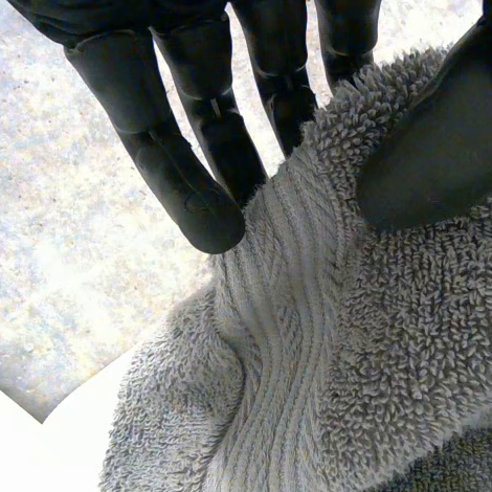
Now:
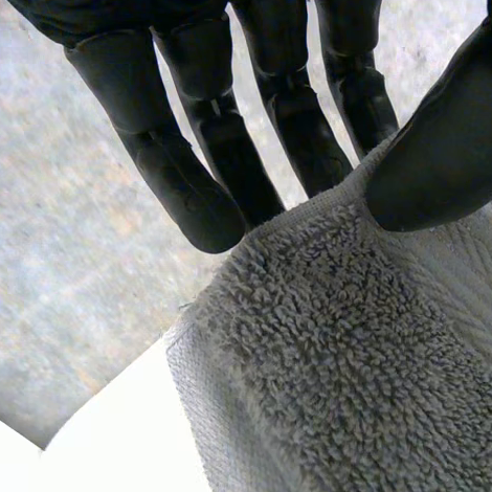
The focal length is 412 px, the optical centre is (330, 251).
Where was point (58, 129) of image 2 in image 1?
[78, 130]
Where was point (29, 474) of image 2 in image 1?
[28, 445]
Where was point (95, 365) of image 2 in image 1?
[94, 350]
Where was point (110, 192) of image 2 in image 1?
[121, 191]
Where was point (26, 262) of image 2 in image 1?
[39, 251]
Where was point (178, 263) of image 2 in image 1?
[178, 261]
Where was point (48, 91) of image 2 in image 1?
[72, 95]
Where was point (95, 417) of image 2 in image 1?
[91, 398]
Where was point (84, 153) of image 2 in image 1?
[100, 154]
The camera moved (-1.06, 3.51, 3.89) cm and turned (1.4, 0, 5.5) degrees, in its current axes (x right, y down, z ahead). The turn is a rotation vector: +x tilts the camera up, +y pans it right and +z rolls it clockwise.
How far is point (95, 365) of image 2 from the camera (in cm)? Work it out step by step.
In image 1: (94, 350)
Lens distortion: small
Without the rotation = (94, 350) rotated by (-1.4, 0, -5.5) degrees = (104, 383)
Shift in y = 383 - 365 = 18 px
Pixels from centre = 383 - 251 = 132 px
Depth = (focal length * move down - pixels from centre * move ahead) / shift = (412 * 3.51 - 132 * 3.89) / 18 = (1446.12 - 513.48) / 18 = 932.64 / 18 = 51.8 cm
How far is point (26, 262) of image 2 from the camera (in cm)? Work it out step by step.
In image 1: (39, 251)
Lens distortion: small
Without the rotation = (39, 251) rotated by (-1.4, 0, -5.5) degrees = (40, 289)
Shift in y = 289 - 262 = 27 px
Pixels from centre = 289 - 251 = 38 px
Depth = (focal length * move down - pixels from centre * move ahead) / shift = (412 * 3.51 - 38 * 3.89) / 27 = (1446.12 - 147.82) / 27 = 1298.3 / 27 = 48.1 cm
